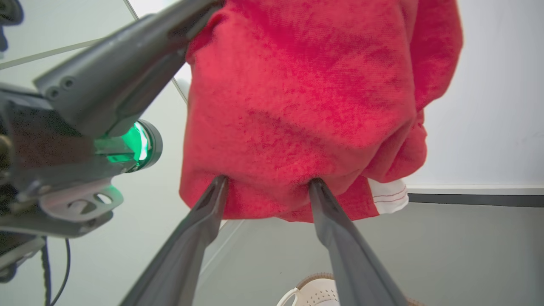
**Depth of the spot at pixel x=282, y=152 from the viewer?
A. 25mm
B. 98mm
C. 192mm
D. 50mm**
B

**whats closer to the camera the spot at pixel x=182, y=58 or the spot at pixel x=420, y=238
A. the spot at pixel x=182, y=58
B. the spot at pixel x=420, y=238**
A

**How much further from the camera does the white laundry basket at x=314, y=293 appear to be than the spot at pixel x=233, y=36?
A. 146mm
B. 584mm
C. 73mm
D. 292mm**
D

